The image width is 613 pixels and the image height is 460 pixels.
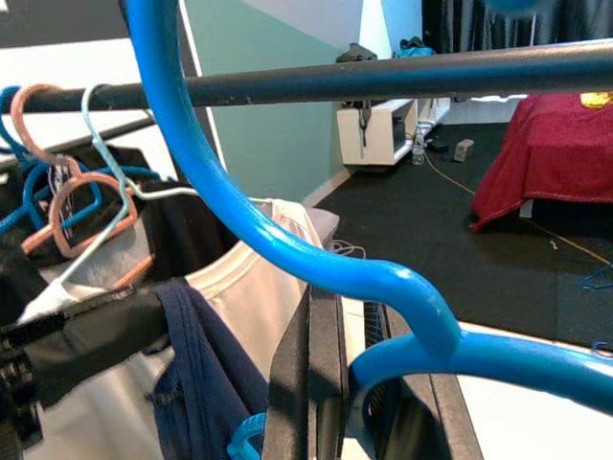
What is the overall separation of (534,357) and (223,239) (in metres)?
0.39

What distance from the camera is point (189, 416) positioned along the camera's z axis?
0.24 metres

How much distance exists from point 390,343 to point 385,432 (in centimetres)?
1.9

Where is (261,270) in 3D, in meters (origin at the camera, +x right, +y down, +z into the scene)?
(-0.046, 0.045, 0.373)

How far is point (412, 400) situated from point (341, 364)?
0.043 feet

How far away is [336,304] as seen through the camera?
0.262 feet

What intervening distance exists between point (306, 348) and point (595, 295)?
4.479 feet

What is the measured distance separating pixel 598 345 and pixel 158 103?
1252mm

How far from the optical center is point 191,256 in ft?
1.30

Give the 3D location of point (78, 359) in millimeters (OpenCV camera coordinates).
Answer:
(-116, 68, 193)

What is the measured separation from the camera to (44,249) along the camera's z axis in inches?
12.35

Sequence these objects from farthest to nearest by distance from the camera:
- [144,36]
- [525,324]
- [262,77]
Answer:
[525,324], [262,77], [144,36]

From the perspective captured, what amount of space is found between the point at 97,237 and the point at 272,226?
323 millimetres

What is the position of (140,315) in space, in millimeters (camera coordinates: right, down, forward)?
(-97, 53, 222)

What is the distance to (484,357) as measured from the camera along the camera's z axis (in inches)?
2.22

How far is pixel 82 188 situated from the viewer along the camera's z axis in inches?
13.97

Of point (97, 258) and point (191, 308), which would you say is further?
point (97, 258)

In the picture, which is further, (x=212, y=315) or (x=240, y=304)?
(x=240, y=304)

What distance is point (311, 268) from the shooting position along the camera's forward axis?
6.2cm

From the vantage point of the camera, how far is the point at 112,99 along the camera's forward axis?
0.27m

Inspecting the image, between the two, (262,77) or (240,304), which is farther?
(240,304)

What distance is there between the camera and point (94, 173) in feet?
1.09

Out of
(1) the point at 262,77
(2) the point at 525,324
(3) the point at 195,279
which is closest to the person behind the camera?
(1) the point at 262,77
